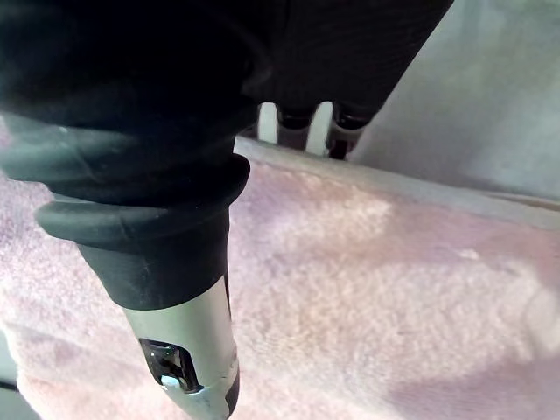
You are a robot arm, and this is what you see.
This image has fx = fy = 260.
The camera is separated from pixel column 131, row 302 by 6.4 cm.
As for pixel column 78, row 111 and pixel column 181, row 304, the farther away is pixel column 181, row 304.
The z-distance from the camera to pixel column 122, row 205 is 5.5 cm.
From the viewpoint of this photo, pixel column 153, row 115 is 4.7 cm away.
